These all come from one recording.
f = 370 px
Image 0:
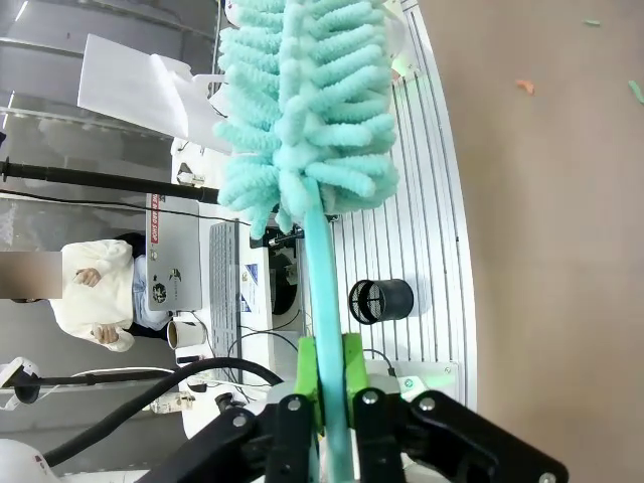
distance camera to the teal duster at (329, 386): 117 mm
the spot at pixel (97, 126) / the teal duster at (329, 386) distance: 2706 mm
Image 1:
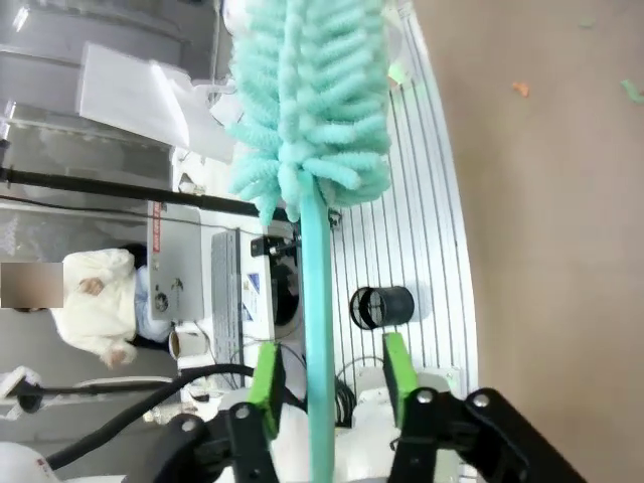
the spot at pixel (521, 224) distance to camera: 415 mm
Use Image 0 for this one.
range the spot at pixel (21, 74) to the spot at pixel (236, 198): 2898 mm
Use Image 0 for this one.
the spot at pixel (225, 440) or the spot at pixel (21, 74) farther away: the spot at pixel (21, 74)
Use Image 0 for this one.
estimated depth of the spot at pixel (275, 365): 744 mm
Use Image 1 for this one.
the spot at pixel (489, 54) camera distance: 453 mm
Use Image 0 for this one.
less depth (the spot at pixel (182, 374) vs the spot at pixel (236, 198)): the spot at pixel (236, 198)
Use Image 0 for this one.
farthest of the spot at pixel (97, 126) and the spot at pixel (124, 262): the spot at pixel (97, 126)
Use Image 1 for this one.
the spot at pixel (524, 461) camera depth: 69 mm
